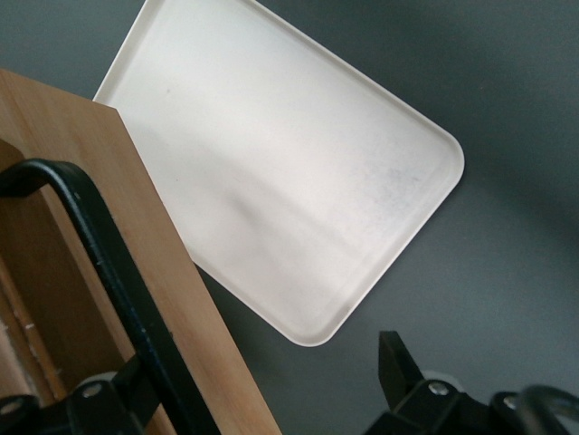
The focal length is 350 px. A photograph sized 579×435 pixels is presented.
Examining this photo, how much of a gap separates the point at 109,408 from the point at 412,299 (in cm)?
32.4

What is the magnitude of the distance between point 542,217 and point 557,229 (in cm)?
1.8

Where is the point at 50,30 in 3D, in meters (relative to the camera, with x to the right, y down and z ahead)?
(-0.295, -0.227, 0.418)

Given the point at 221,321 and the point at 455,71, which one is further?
the point at 455,71

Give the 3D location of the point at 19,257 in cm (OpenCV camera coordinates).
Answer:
(-10.5, 1.5, 13.2)

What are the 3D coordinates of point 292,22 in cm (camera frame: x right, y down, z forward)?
(-0.1, -20.2, 35.8)

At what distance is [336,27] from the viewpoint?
1.148ft

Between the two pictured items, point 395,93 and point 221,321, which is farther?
point 395,93

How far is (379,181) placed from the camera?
0.36 metres

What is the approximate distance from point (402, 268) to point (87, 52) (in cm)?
44.0

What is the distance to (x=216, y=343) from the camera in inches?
7.83

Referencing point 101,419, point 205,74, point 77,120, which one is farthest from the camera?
point 205,74

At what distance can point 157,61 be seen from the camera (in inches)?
15.49

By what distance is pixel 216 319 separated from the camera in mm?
210

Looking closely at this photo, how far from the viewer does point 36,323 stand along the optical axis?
0.13 m

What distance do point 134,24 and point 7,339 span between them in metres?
0.38

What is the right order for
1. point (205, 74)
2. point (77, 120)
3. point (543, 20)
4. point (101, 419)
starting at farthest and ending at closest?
1. point (205, 74)
2. point (543, 20)
3. point (77, 120)
4. point (101, 419)

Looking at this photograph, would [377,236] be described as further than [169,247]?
Yes

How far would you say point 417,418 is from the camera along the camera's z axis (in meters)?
0.08

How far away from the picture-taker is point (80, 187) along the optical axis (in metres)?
0.12

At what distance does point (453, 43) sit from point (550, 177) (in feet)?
0.51

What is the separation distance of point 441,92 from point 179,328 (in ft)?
1.02

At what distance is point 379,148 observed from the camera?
0.35 meters
